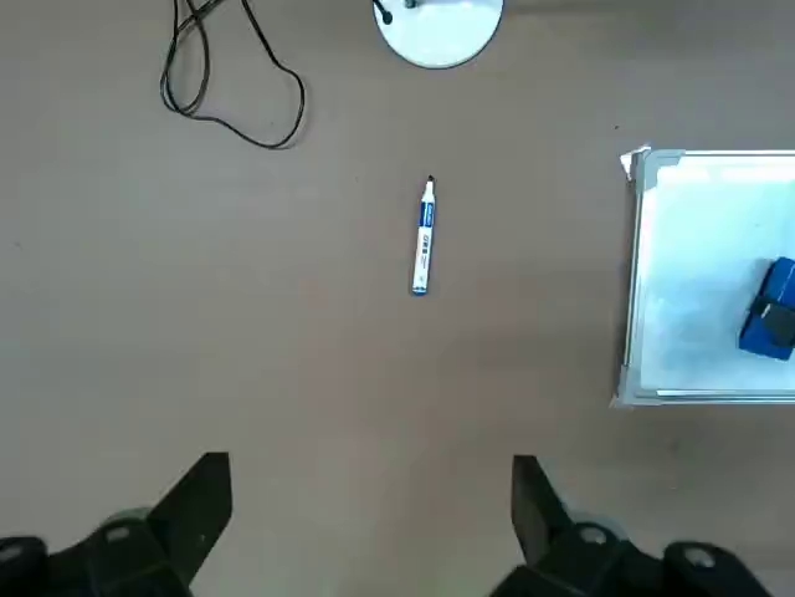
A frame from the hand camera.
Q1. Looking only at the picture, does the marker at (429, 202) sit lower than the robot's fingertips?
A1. No.

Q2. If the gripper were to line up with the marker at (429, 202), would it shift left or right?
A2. Right.

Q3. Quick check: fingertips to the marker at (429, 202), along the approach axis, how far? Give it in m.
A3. 0.411 m.

